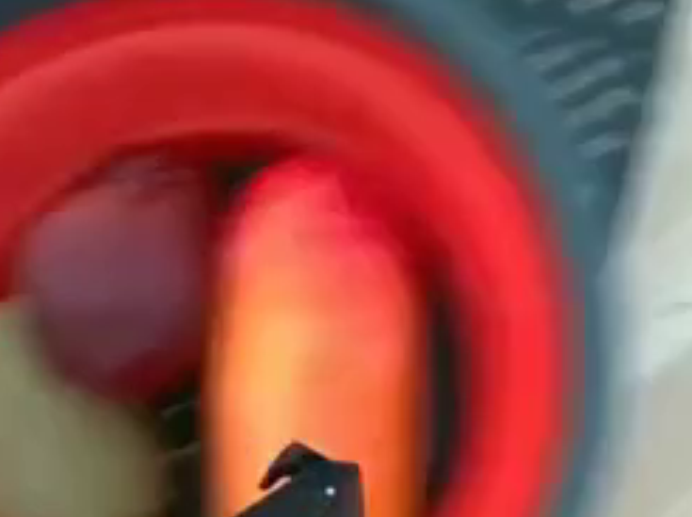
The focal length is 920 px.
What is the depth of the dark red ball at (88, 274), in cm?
19.0
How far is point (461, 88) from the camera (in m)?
0.210
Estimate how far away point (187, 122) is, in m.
0.247
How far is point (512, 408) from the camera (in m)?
0.205
